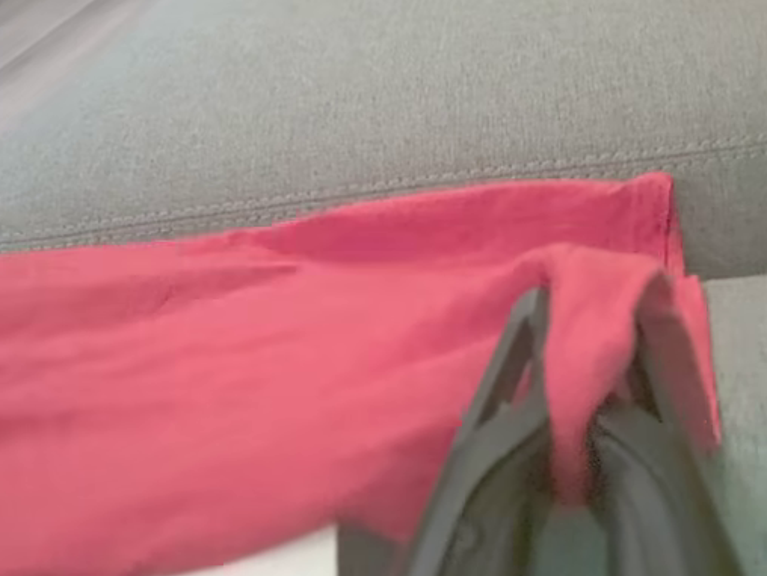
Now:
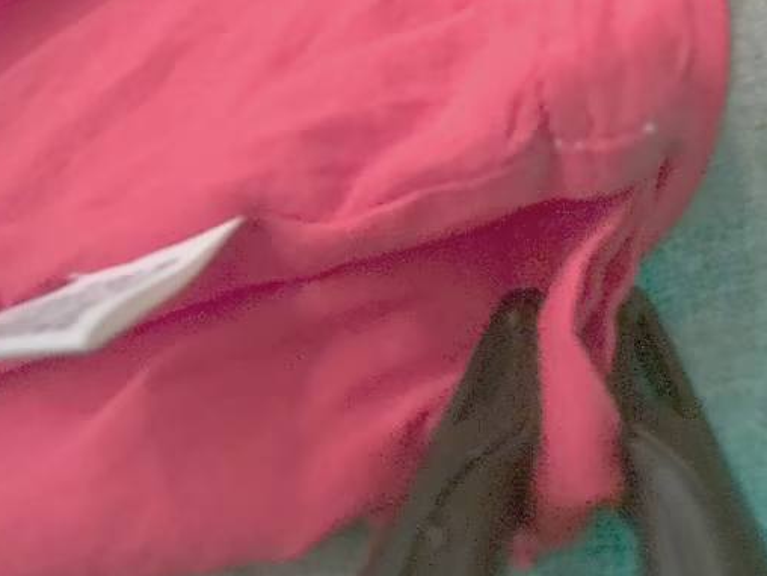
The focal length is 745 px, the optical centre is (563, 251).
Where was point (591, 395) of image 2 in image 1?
moved
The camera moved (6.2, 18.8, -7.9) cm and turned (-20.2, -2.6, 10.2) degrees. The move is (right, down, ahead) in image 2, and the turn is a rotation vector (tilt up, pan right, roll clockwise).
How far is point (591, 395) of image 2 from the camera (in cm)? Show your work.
Same point in image 1: it moved, so can't triangulate
Estimated depth ≈ 8.0 cm
